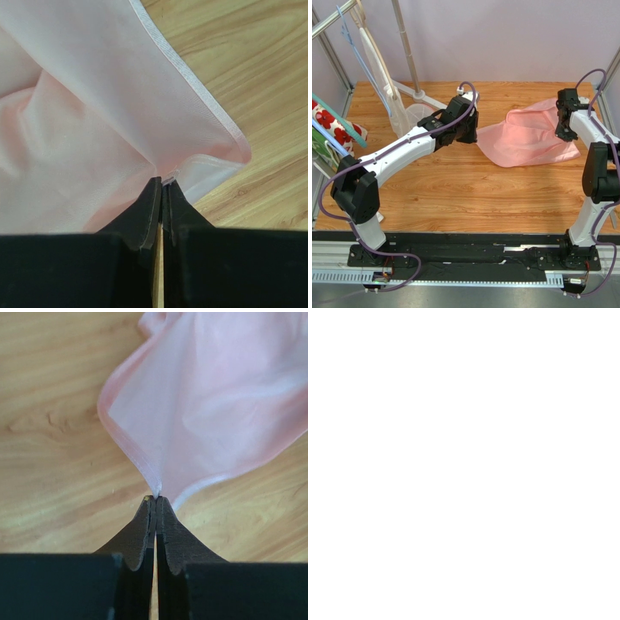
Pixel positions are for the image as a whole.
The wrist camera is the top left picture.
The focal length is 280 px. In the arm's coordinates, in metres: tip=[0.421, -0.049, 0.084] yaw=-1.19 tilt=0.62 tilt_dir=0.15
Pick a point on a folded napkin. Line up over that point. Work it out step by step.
Folded napkin: pixel (20, 128)
Where the gripper would land: (149, 154)
Offset right in the image: about -0.088 m
Offset up in the image: about 0.023 m
Image right, in the arm's axes = (cos(yaw), sin(yaw)) = (cos(-1.19), sin(-1.19)) = (0.372, -0.928)
Image up, in the arm's axes = (-sin(yaw), cos(yaw)) = (0.928, 0.372)
Move = offset right * image right + offset up * image up = -0.088 * (0.372, -0.928) + 0.023 * (0.928, 0.372) = (-0.011, 0.090) m
New position = tip + move = (0.421, -0.049) + (-0.011, 0.090) = (0.410, 0.041) m
Length of the move = sqrt((-0.011)^2 + 0.090^2) = 0.091 m
Lined up before the move (within 0.02 m)? 0.091 >= 0.02, so no
